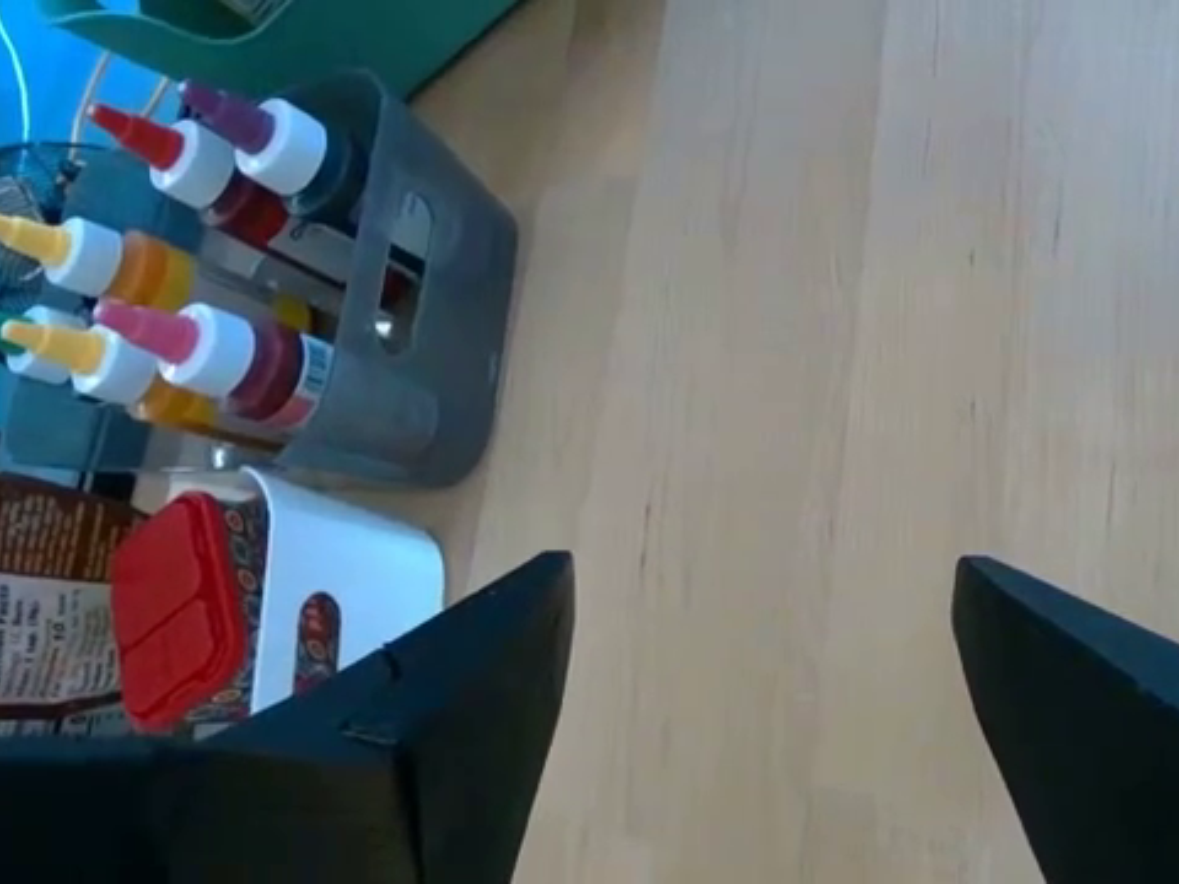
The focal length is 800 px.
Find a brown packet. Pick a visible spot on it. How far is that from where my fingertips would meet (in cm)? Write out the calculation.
Where the fingertips would meet: at (761, 589), depth: about 11.0 cm
Brown packet: at (18, 647), depth: about 24.5 cm
Forward = object depth - fingertip depth = 24.5 - 11.0 = 13.5 cm
Right of the fingertips: about -21.9 cm
Down from the fingertips: about 4.2 cm
Straight-line distance = sqrt(forward^2 + right^2 + down^2) = sqrt(13.5^2 + (-21.9)^2 + 4.2^2) = 26.1 cm
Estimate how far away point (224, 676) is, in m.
0.23
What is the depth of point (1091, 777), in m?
0.07
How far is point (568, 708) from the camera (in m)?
0.27
